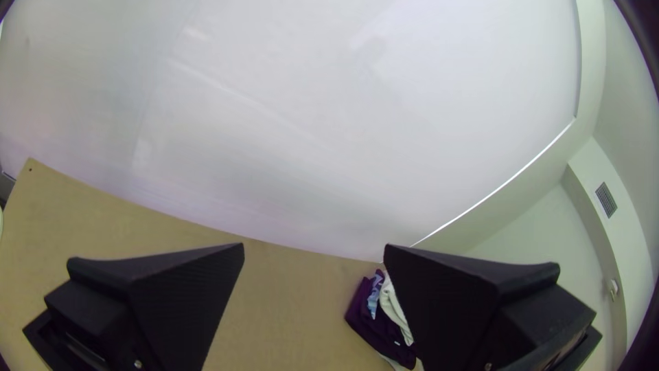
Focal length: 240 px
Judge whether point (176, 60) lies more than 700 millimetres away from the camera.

No.

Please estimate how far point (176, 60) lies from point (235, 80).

114 millimetres.

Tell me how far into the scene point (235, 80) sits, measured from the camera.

366 millimetres.

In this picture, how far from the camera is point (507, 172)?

817 millimetres.

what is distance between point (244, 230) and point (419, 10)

744 millimetres.

